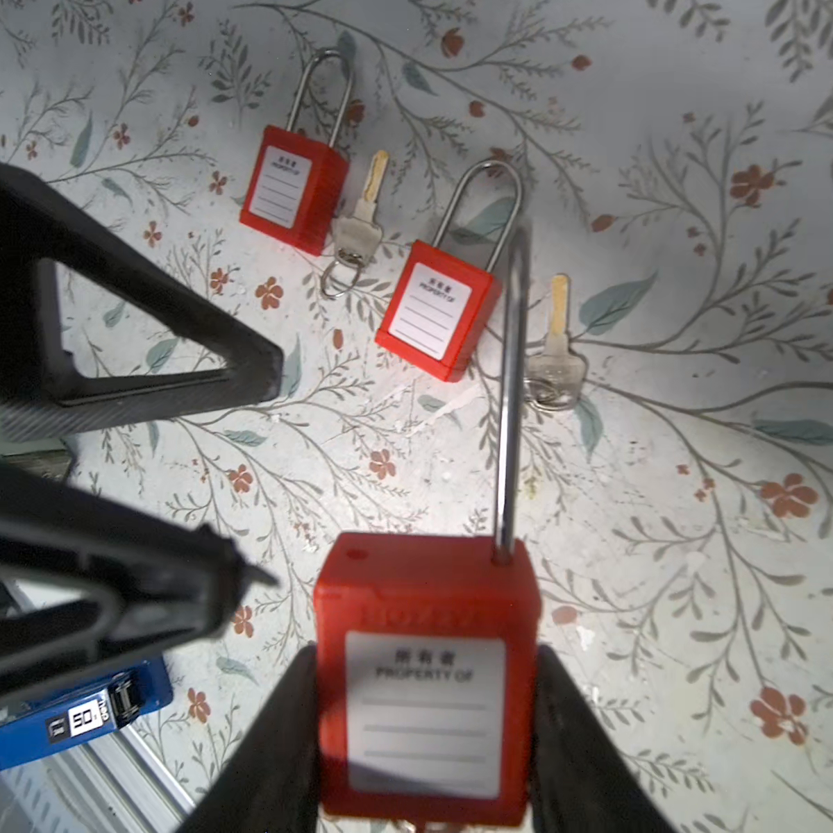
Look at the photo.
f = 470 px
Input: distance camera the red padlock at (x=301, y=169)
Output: Maybe 0.215 m.
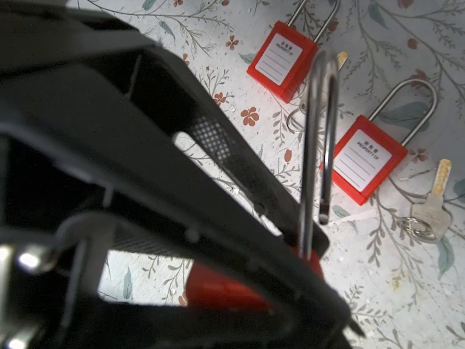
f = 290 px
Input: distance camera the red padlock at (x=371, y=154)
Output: Maybe 0.190 m.
